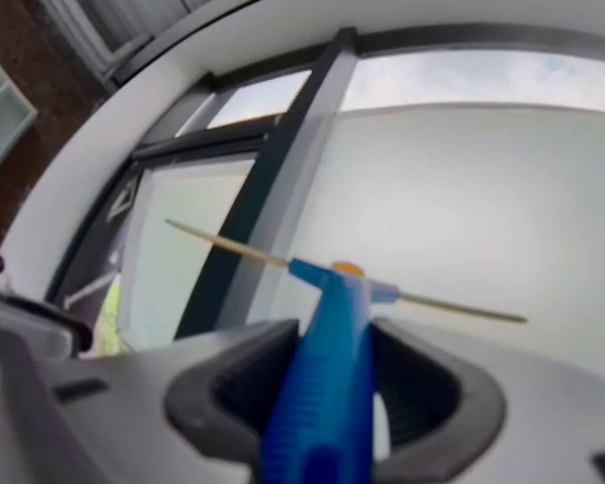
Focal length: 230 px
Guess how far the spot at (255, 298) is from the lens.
roughly 40.0 cm

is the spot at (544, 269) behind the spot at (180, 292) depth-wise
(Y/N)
N

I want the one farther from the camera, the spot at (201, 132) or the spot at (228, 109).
the spot at (228, 109)

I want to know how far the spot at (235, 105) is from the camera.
roughly 113.6 cm

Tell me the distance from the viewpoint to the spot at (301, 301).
roughly 42.3 cm

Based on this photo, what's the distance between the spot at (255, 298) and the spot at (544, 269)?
roughly 48.9 cm

